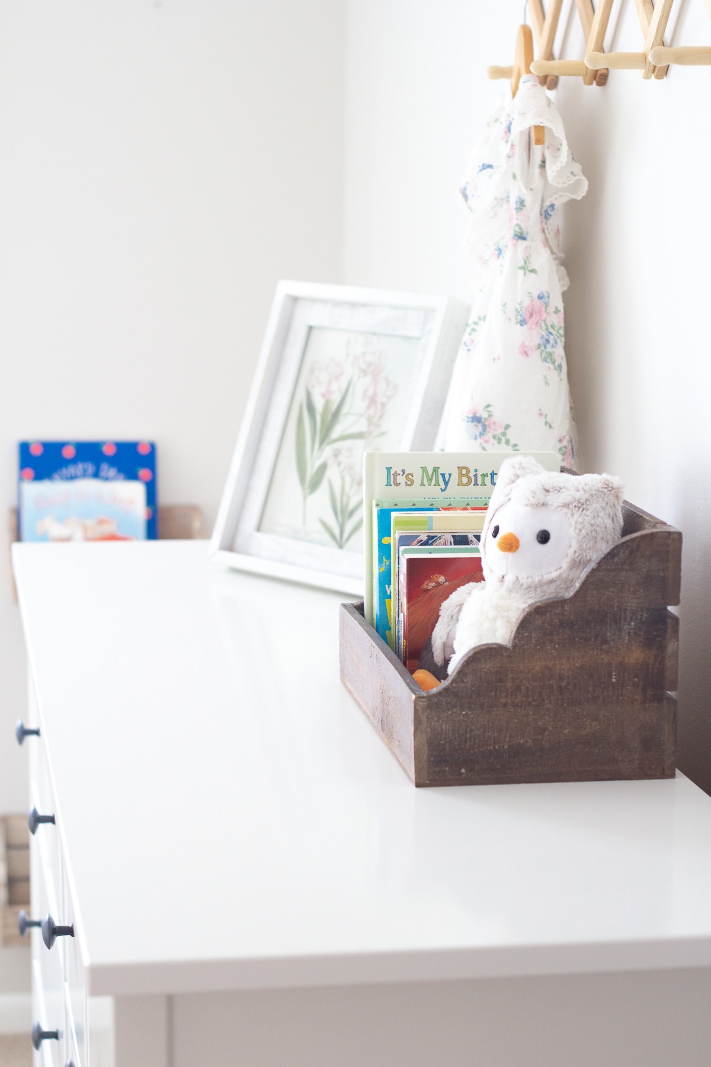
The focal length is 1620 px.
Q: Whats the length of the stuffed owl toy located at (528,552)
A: I'd say 0.22 meters.
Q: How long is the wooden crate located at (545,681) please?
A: It measures roughly 0.27 meters.
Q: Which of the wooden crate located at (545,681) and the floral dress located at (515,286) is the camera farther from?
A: the floral dress
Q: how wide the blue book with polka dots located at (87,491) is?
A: Around 0.27 meters, I'd say.
